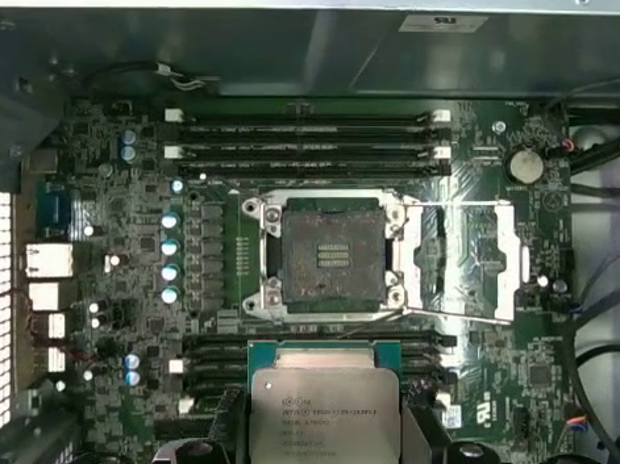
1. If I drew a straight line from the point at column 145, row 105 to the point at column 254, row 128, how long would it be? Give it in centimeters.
6.4 cm
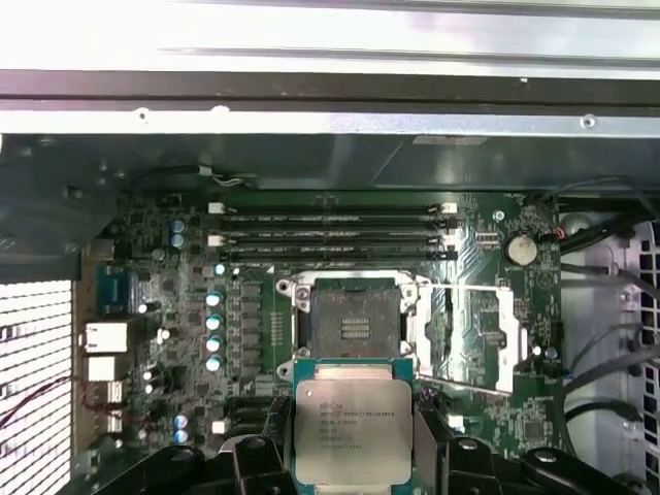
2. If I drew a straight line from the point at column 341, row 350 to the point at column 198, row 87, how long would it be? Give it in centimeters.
19.2 cm
